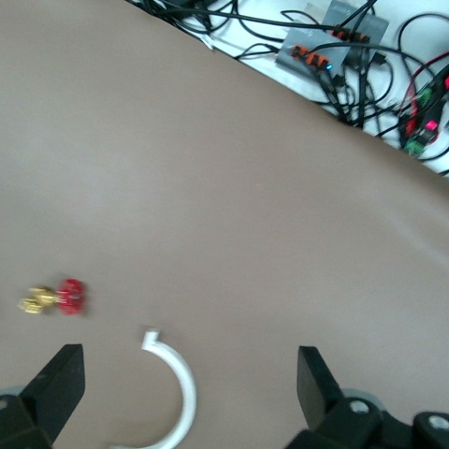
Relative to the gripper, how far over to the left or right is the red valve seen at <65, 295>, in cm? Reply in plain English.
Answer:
Maybe 19.0 cm left.
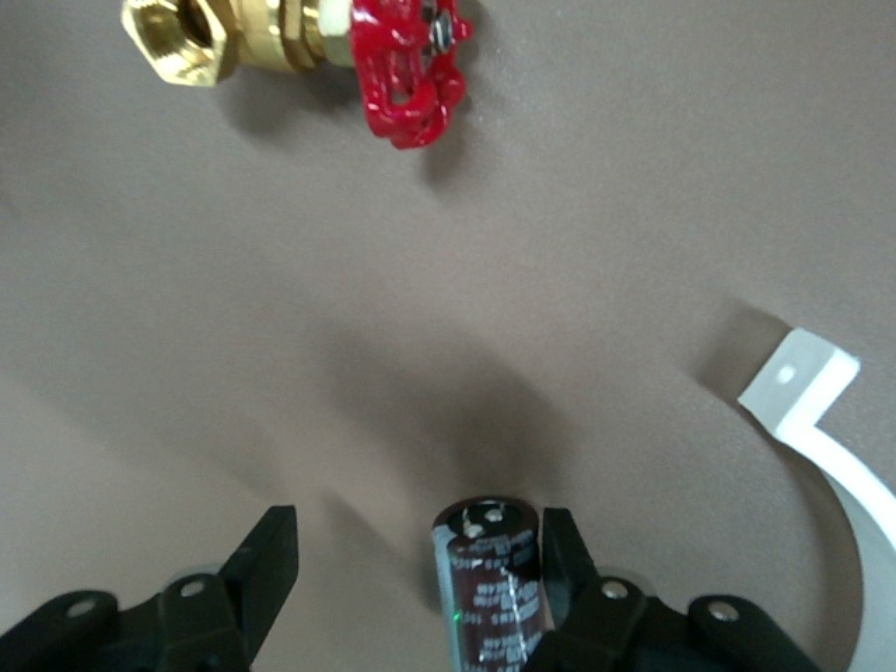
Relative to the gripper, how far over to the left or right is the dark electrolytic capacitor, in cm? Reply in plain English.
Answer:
Maybe 2.1 cm right.
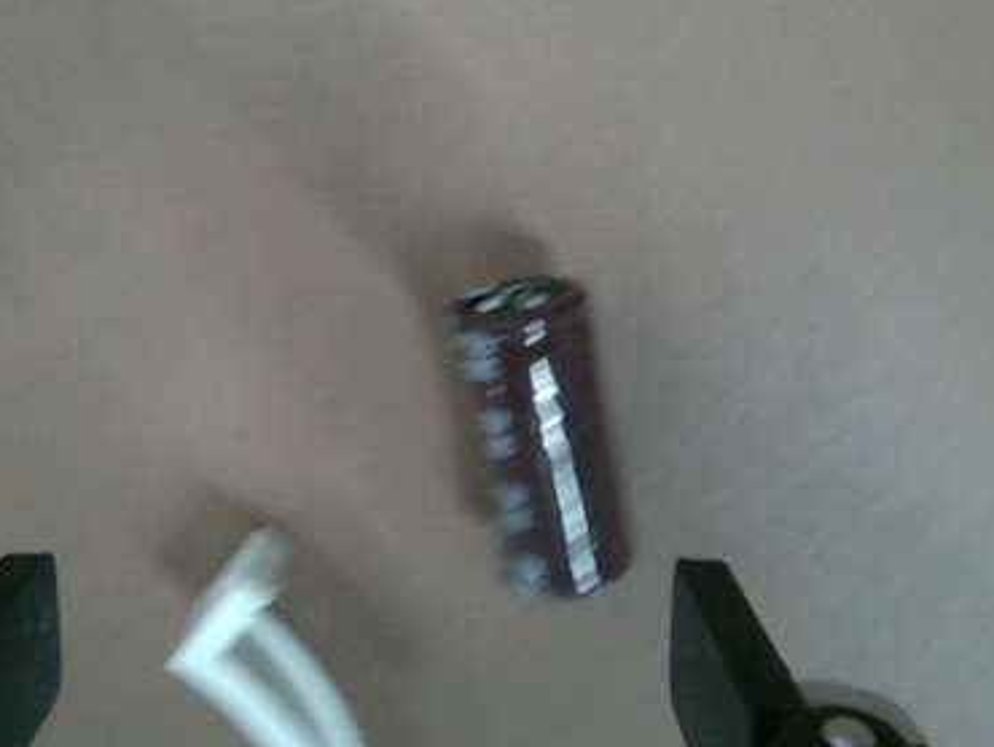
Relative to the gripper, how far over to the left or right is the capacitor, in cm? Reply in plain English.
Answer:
Maybe 3.1 cm right.
